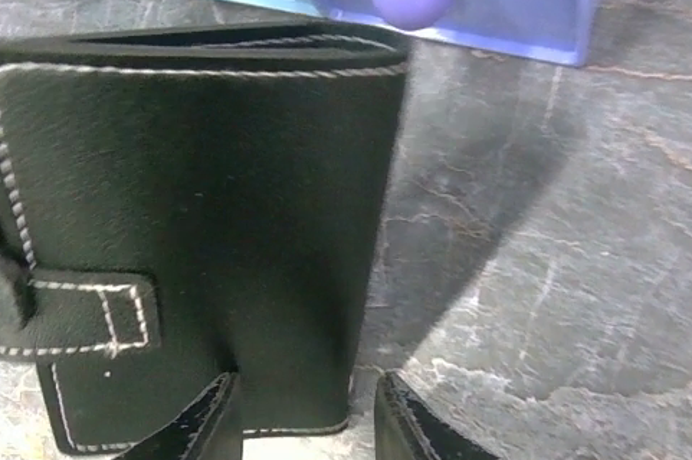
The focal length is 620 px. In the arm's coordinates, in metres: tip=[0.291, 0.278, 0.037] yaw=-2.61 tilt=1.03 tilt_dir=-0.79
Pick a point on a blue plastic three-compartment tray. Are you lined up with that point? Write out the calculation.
Blue plastic three-compartment tray: at (514, 10)
Spot straight below the gripper: (308, 383)
Gap right in the image ≈ 0.050 m
Gap up in the image ≈ 0.085 m
Image right, in the arm's axes = (cos(yaw), sin(yaw)) = (cos(-2.61), sin(-2.61)) = (-0.862, -0.507)
Image up, in the arm's axes = (-sin(yaw), cos(yaw)) = (0.507, -0.862)
Move = gap right × image right + gap up × image up = 0.050 × (-0.862, -0.507) + 0.085 × (0.507, -0.862) = (0.000, -0.099) m
Target = tip + move = (0.291, 0.278) + (0.000, -0.099) = (0.291, 0.179) m
Length of the move = √(0.000² + (-0.099)²) = 0.099 m
Lined up (within 0.02 m)? 0.099 ≥ 0.02, so no
